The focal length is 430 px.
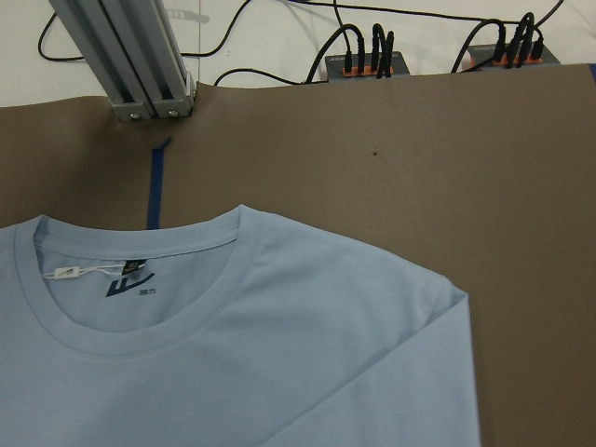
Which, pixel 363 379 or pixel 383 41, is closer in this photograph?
pixel 363 379

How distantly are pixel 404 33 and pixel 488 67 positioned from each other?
0.387ft

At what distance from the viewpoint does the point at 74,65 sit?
0.550 m

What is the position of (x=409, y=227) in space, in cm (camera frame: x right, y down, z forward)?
(8.8, 0.4, 34.2)

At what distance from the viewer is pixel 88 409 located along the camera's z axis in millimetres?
293

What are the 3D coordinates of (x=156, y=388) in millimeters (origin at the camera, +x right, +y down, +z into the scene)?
(-98, 115, 298)

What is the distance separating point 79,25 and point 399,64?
13.46 inches

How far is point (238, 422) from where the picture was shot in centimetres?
28.9

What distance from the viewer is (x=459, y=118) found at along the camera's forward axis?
0.382m

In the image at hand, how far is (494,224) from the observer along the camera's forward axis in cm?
34.3

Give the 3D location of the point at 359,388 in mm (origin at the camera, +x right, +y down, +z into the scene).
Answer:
(42, 115, 297)

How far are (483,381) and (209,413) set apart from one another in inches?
7.44

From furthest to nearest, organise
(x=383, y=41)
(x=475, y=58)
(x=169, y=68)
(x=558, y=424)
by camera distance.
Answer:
(x=475, y=58) → (x=383, y=41) → (x=169, y=68) → (x=558, y=424)

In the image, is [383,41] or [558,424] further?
[383,41]

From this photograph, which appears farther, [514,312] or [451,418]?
[514,312]

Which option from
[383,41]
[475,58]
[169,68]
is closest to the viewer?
[169,68]

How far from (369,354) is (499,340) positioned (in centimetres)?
9.4

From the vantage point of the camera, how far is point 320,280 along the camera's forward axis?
32.6 centimetres

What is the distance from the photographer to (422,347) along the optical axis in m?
0.306

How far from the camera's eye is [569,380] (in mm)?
297

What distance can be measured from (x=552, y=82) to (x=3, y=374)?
0.510m

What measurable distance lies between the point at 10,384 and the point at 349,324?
242 millimetres

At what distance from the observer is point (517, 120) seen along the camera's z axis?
0.380m
